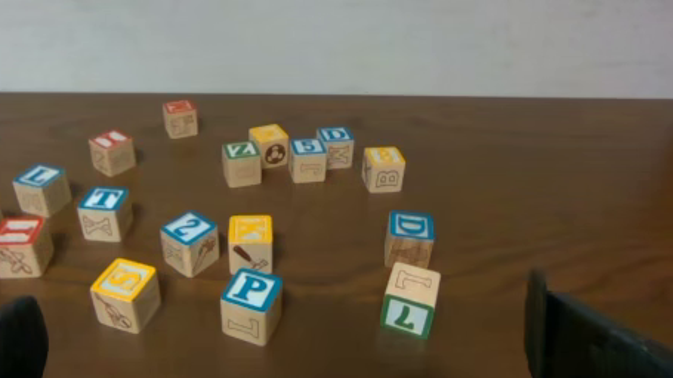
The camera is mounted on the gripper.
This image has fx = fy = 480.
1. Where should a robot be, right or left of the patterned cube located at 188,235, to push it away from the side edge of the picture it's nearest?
Left
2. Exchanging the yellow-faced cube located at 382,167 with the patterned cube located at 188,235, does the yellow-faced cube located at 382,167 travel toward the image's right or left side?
Left
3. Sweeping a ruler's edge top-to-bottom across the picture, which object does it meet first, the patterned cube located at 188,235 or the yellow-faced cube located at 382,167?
The yellow-faced cube
